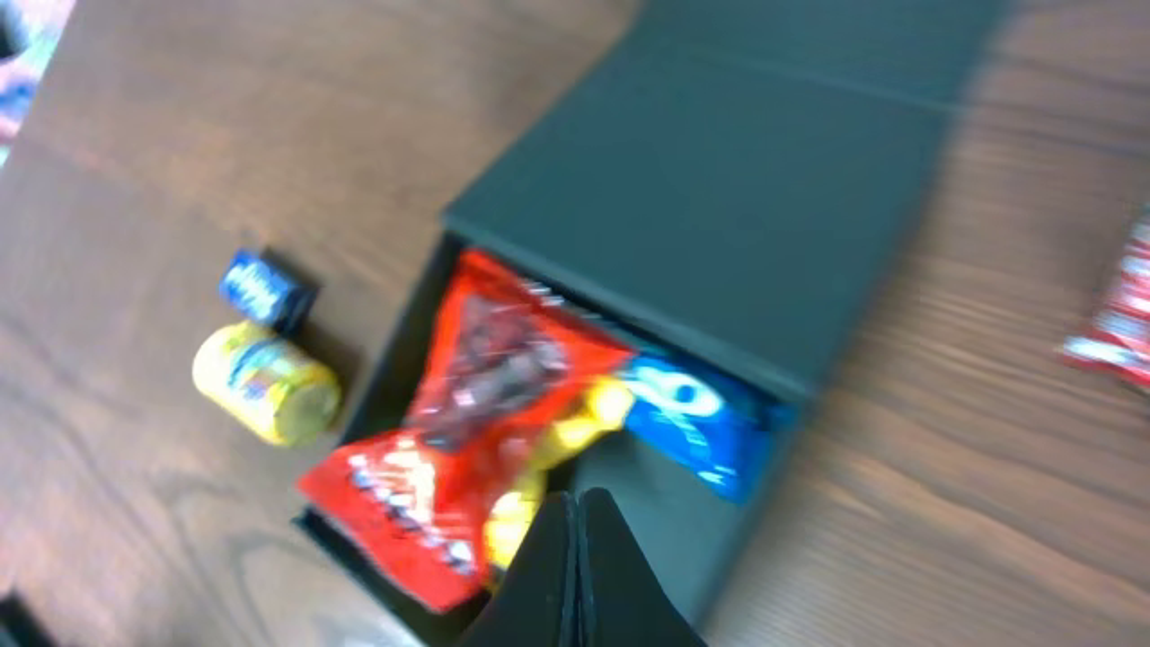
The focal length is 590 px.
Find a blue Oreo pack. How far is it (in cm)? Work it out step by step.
Location: (701, 414)
Edges: (630, 389), (762, 455)
Span in pixels = √((762 - 630)² + (455 - 389)²) = 148 px
True span ≈ 6.8 cm
Distance from the camera = focal length · true span / span in pixels = 590 · 6.8 / 148 = 27.1 cm
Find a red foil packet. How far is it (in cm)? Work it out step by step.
Location: (408, 486)
Edges: (373, 560), (553, 304)
Span in pixels = √((553 - 373)² + (560 - 304)²) = 313 px
True span ≈ 15.2 cm
Distance from the camera = focal length · true span / span in pixels = 590 · 15.2 / 313 = 28.7 cm
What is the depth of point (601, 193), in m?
0.29
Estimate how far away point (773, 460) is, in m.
0.27
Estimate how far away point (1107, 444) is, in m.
0.24
